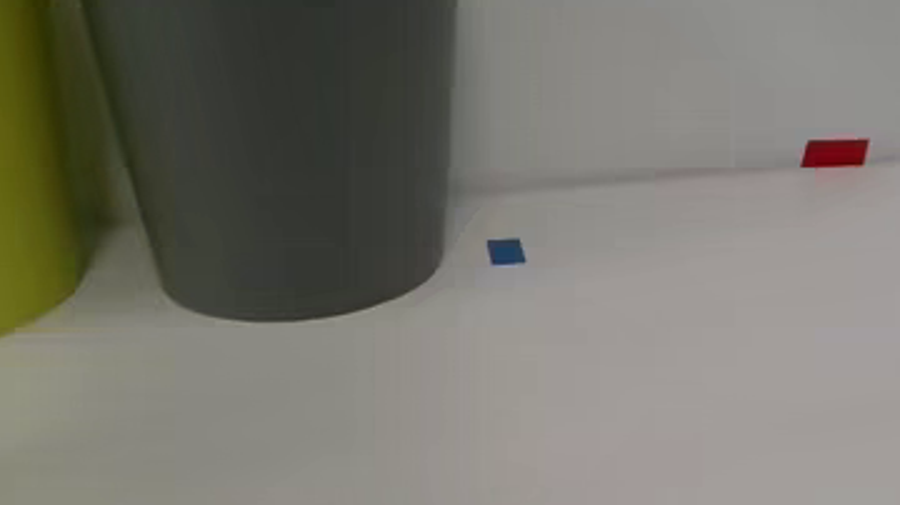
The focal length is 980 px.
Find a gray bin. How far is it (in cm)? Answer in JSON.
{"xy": [273, 41], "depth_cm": 41.8}
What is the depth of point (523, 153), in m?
0.647
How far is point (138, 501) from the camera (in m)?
0.352
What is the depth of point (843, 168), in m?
0.659
